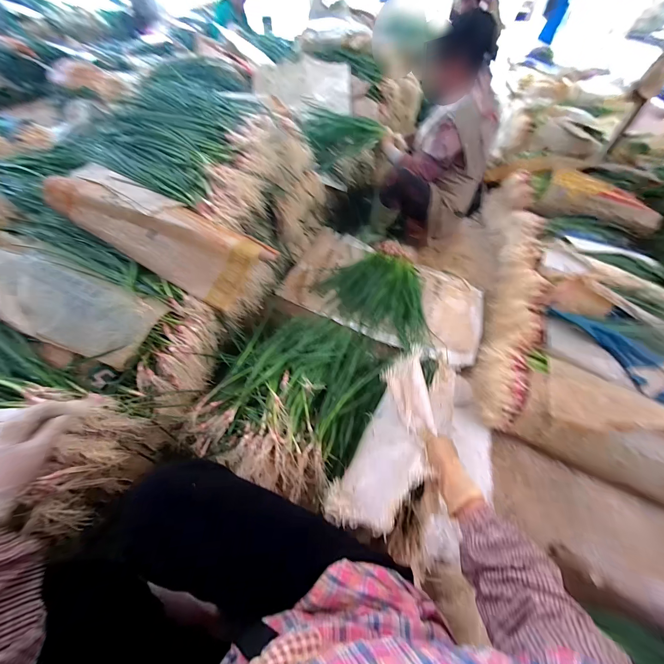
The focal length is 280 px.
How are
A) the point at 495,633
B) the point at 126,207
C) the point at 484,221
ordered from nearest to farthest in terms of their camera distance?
the point at 495,633, the point at 126,207, the point at 484,221

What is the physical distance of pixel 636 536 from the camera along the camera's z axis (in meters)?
0.789

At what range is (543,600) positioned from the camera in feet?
1.065

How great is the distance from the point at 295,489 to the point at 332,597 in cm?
37.2

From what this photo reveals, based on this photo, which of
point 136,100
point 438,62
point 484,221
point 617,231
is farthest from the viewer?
point 484,221

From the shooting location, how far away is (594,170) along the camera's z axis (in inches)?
64.06

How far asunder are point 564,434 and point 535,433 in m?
0.070

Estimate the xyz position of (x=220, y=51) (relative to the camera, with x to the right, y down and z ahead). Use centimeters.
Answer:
(-67.3, -169.7, 170.0)

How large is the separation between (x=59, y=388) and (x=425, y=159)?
1464 mm

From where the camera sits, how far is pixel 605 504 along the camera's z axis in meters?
0.833

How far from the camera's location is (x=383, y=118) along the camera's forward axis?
170.1 cm

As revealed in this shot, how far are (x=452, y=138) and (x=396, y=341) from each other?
83.9cm

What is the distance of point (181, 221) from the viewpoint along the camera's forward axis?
740 millimetres

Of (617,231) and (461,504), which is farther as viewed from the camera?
(617,231)

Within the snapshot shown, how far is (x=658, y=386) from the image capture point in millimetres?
887

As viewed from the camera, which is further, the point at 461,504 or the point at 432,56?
the point at 432,56

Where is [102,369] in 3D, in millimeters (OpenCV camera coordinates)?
(-539, 87, 660)

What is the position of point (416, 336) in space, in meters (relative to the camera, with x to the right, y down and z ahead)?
(0.347, 0.020, 1.151)

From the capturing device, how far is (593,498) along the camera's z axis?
2.762 feet

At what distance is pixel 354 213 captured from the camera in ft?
5.013

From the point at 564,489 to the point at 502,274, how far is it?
932mm

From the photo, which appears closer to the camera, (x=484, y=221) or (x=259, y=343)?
(x=259, y=343)

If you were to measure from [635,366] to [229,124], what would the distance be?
1.505 metres
